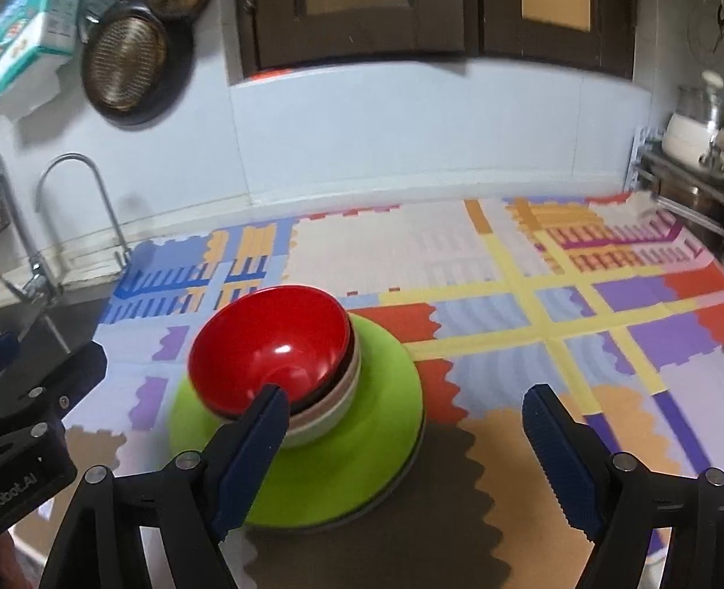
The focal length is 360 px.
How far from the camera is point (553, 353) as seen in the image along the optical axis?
0.995 feet

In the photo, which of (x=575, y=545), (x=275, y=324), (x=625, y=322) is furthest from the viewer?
(x=625, y=322)

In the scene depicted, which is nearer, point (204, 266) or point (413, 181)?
point (204, 266)

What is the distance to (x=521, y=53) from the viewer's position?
18.38 inches

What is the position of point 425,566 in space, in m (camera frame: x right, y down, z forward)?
(0.034, 0.176, 0.179)

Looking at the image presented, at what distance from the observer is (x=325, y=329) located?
0.863ft

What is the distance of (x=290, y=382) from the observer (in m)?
0.270

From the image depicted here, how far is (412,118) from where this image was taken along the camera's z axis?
492mm

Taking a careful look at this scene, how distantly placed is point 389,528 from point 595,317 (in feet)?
0.989

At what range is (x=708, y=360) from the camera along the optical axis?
0.245 metres

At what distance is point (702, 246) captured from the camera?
0.374 meters

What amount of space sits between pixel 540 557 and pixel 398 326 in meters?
0.253

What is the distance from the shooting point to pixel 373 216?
538 millimetres

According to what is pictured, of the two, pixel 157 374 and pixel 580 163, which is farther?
pixel 580 163

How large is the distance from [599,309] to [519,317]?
0.103m

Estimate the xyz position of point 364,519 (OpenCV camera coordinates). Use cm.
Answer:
(-0.3, 15.5, 21.2)

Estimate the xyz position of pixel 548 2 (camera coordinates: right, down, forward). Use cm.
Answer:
(31.0, -52.2, 40.6)

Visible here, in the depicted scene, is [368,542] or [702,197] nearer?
[368,542]

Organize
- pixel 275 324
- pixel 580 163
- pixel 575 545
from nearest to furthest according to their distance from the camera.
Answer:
pixel 575 545 → pixel 275 324 → pixel 580 163

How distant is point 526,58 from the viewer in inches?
18.61

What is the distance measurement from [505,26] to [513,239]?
0.377 metres

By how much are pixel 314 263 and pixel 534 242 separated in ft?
1.012

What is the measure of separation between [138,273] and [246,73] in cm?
36.6
